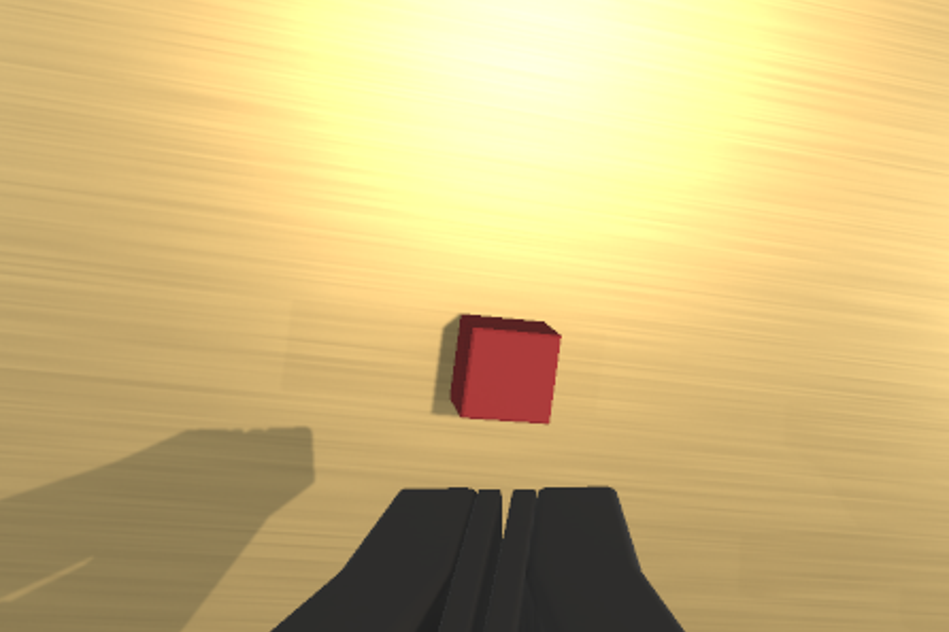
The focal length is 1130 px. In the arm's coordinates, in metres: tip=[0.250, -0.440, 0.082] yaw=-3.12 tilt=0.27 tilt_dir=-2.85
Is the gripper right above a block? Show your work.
Block: at (505, 369)
Going straight down, the gripper lands at: (406, 335)
Offset right in the picture ≈ 0.017 m
Offset up in the picture ≈ -0.004 m
Picture right, in the arm's axes = (cos(yaw), sin(yaw)) = (cos(-3.12), sin(-3.12)) = (-1.000, -0.022)
Picture up, in the arm's axes = (-sin(yaw), cos(yaw)) = (0.022, -1.000)
Move = offset right × picture right + offset up × picture up = 0.017 × (-1.000, -0.022) + (-0.004) × (0.022, -1.000) = (-0.017, 0.004) m
Target = tip + move = (0.250, -0.440) + (-0.017, 0.004) = (0.233, -0.436) m
Distance to move = √((-0.017)² + 0.004²) = 0.017 m
Lined up (within 0.02 m)? 0.017 < 0.02, so yes
